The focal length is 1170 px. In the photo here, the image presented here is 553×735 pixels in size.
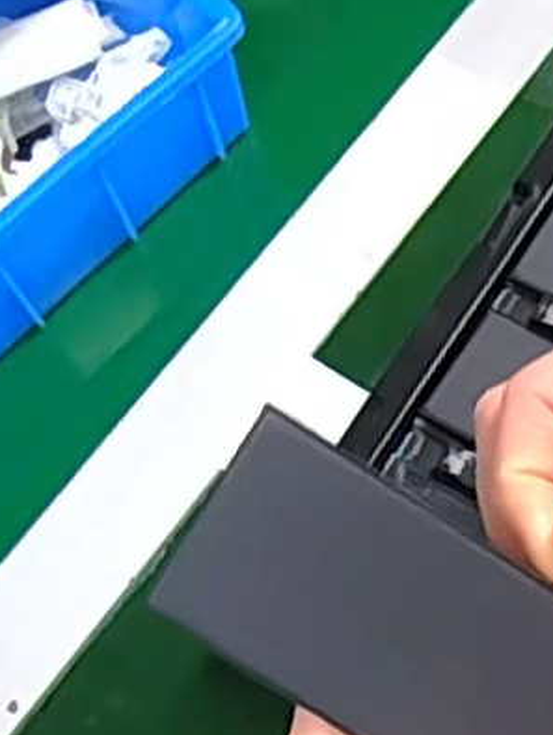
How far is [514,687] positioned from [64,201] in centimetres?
24.6

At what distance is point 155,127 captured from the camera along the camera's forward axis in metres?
0.42

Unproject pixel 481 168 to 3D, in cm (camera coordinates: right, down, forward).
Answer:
(7.8, -7.6, 44.1)

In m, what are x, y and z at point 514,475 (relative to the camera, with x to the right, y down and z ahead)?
(0.050, 0.023, 0.246)

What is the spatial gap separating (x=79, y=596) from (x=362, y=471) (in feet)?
0.64

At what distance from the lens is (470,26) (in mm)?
467

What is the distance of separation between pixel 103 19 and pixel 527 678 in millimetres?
331

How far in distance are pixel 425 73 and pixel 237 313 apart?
0.13 meters

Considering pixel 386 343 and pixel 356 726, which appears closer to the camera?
pixel 356 726

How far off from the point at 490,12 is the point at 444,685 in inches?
12.63

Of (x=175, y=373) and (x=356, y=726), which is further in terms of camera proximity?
(x=175, y=373)

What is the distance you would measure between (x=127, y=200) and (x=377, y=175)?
94 mm

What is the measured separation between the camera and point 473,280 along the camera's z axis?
0.39 m

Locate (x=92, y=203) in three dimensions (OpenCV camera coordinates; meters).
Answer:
(-0.065, -0.058, 0.417)

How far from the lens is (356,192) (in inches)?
17.36

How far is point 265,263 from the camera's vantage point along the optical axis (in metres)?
0.43

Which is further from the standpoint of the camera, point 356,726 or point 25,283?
point 25,283

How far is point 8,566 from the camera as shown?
1.357 feet

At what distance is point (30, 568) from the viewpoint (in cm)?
41.1

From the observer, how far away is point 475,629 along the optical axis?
0.761ft

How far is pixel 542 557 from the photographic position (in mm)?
240
